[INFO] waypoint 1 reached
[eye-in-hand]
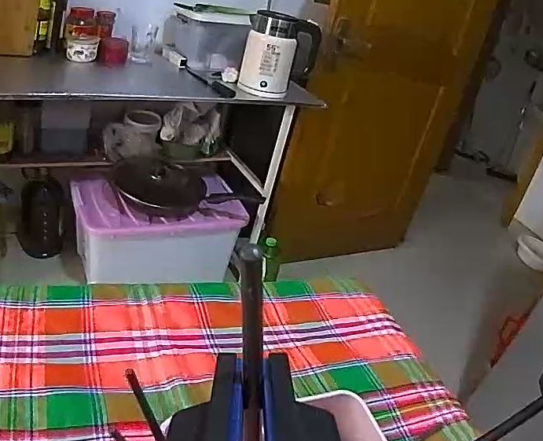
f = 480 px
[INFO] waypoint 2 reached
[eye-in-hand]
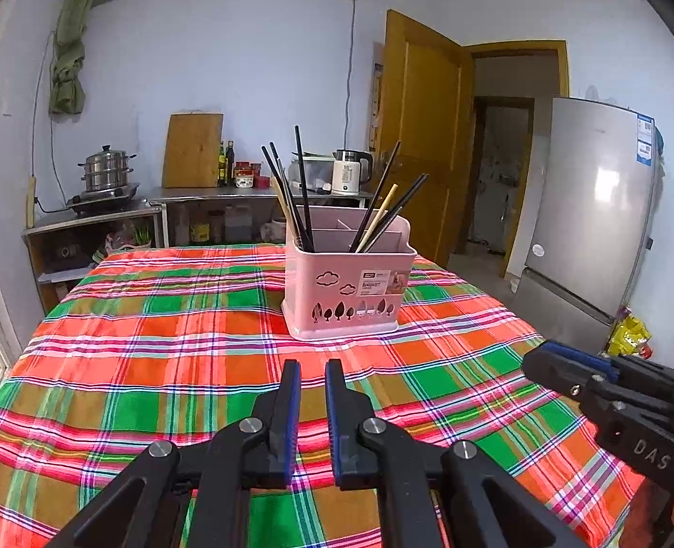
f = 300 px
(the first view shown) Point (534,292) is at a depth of 2.32 m.
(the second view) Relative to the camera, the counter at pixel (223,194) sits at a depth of 1.27 m.
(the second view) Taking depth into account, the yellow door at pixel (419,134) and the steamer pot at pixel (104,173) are 1.78 m apart.
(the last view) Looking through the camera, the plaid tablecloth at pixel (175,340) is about 0.30 m away.
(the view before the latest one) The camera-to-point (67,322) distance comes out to 0.50 m.
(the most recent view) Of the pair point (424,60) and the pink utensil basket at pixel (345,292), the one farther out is point (424,60).
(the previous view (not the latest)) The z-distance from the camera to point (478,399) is 1.30 m.
